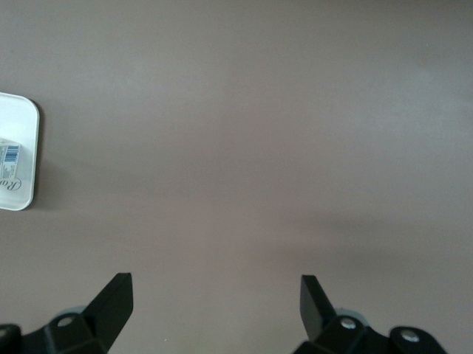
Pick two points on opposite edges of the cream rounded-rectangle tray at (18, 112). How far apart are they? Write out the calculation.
Actual size ≈ 21.8 cm
Opposite edges: (19, 96), (19, 209)
Apparent size = 209 - 96 = 113 px
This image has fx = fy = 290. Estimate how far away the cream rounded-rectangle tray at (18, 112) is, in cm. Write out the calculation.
Depth = focal length × actual size / apparent size = 290 × 21.8 / 113 = 55.9 cm
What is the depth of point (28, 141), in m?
0.541
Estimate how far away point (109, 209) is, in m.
0.565
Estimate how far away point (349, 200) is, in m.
0.561
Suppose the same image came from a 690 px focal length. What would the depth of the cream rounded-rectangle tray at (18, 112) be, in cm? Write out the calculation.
Depth = focal length × actual size / apparent size = 690 × 21.8 / 113 = 133.1 cm
